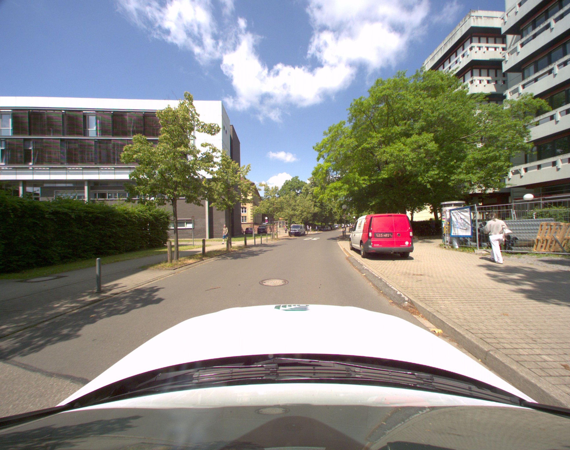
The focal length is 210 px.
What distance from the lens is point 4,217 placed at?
23.0ft

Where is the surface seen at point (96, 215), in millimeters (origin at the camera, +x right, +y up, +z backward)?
(-9514, 416, -10558)

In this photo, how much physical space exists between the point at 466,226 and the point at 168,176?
1460 centimetres

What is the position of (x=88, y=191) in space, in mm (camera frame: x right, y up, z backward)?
(-24817, 3986, -26415)

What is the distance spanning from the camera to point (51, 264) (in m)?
8.69

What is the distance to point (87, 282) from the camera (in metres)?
6.05

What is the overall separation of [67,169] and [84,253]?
77.8 ft

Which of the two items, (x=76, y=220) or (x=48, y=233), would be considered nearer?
(x=48, y=233)

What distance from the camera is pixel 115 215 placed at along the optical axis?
1188cm

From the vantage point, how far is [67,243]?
9313mm

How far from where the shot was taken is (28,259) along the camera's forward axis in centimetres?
781

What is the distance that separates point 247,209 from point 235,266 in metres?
48.5

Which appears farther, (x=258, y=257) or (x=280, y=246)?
(x=280, y=246)

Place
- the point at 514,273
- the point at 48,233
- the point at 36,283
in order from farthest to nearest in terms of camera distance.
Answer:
the point at 48,233 → the point at 36,283 → the point at 514,273

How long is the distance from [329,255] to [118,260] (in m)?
9.71

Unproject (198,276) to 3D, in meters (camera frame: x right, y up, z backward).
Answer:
(-2.81, -1.61, -6.60)

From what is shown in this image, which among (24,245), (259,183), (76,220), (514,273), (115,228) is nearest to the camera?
(514,273)

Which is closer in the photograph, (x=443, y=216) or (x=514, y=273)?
(x=514, y=273)

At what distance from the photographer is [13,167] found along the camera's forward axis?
81.1ft

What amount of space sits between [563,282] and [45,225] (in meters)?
16.3

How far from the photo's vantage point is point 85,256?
1009cm

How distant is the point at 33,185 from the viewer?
27342mm

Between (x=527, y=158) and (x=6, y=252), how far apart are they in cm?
4097
